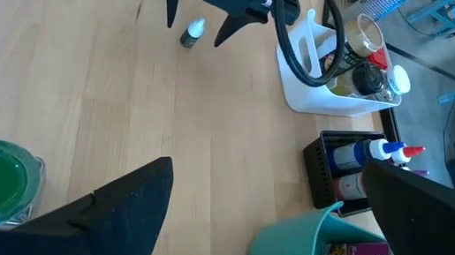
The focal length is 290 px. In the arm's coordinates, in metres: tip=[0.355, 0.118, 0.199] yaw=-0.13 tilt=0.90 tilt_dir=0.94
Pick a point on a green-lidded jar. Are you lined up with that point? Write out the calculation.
Green-lidded jar: pixel (3, 170)
Going straight down, the gripper lands at: (141, 213)
Offset right in the picture ≈ -0.097 m
Offset up in the picture ≈ 0.009 m
Picture right, in the arm's axes = (cos(yaw), sin(yaw)) = (cos(-0.13), sin(-0.13)) = (0.992, -0.130)
Picture up, in the arm's axes = (-sin(yaw), cos(yaw)) = (0.130, 0.992)
Move = offset right × picture right + offset up × picture up = -0.097 × (0.992, -0.130) + 0.009 × (0.130, 0.992) = (-0.095, 0.022) m
New position = tip + move = (0.355, 0.118) + (-0.095, 0.022) = (0.260, 0.140) m
Distance to move = √((-0.095)² + 0.022²) = 0.098 m
Lined up (within 0.02 m)? 0.098 ≥ 0.02, so no
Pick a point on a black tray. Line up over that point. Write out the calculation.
Black tray: pixel (332, 139)
Going straight down, the gripper lands at: (141, 213)
Offset right in the picture ≈ 0.248 m
Offset up in the picture ≈ 0.112 m
Picture right, in the arm's axes = (cos(yaw), sin(yaw)) = (cos(-0.13), sin(-0.13)) = (0.992, -0.130)
Picture up, in the arm's axes = (-sin(yaw), cos(yaw)) = (0.130, 0.992)
Move = offset right × picture right + offset up × picture up = 0.248 × (0.992, -0.130) + 0.112 × (0.130, 0.992) = (0.261, 0.079) m
New position = tip + move = (0.355, 0.118) + (0.261, 0.079) = (0.616, 0.197) m
Distance to move = √(0.261² + 0.079²) = 0.273 m
Lined up before the move (within 0.02 m)? 0.273 ≥ 0.02, so no
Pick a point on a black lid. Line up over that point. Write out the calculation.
Black lid: pixel (366, 75)
Going straight down, the gripper lands at: (141, 213)
Offset right in the picture ≈ 0.249 m
Offset up in the picture ≈ 0.184 m
Picture right, in the arm's axes = (cos(yaw), sin(yaw)) = (cos(-0.13), sin(-0.13)) = (0.992, -0.130)
Picture up, in the arm's axes = (-sin(yaw), cos(yaw)) = (0.130, 0.992)
Move = offset right × picture right + offset up × picture up = 0.249 × (0.992, -0.130) + 0.184 × (0.130, 0.992) = (0.271, 0.150) m
New position = tip + move = (0.355, 0.118) + (0.271, 0.150) = (0.626, 0.268) m
Distance to move = √(0.271² + 0.150²) = 0.310 m
Lined up before the move (within 0.02 m)? 0.310 ≥ 0.02, so no
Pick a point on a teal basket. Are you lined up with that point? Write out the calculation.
Teal basket: pixel (285, 252)
Going straight down, the gripper lands at: (141, 213)
Offset right in the picture ≈ 0.117 m
Offset up in the picture ≈ -0.034 m
Picture right, in the arm's axes = (cos(yaw), sin(yaw)) = (cos(-0.13), sin(-0.13)) = (0.992, -0.130)
Picture up, in the arm's axes = (-sin(yaw), cos(yaw)) = (0.130, 0.992)
Move = offset right × picture right + offset up × picture up = 0.117 × (0.992, -0.130) + (-0.034) × (0.130, 0.992) = (0.112, -0.049) m
New position = tip + move = (0.355, 0.118) + (0.112, -0.049) = (0.467, 0.069) m
Distance to move = √(0.112² + (-0.049)²) = 0.122 m
Lined up (within 0.02 m)? 0.122 ≥ 0.02, so no
